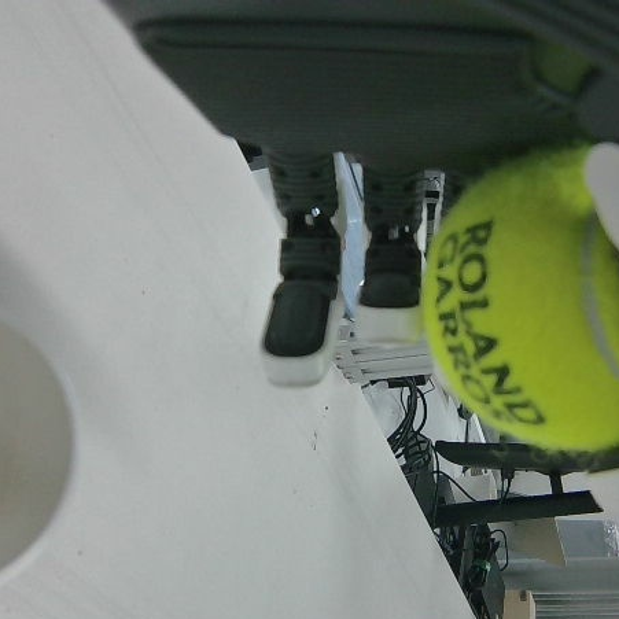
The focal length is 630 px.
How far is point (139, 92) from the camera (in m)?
0.446
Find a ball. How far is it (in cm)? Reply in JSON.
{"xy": [541, 342], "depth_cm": 11.6}
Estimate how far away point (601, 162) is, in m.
0.087
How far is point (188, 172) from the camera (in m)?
0.490
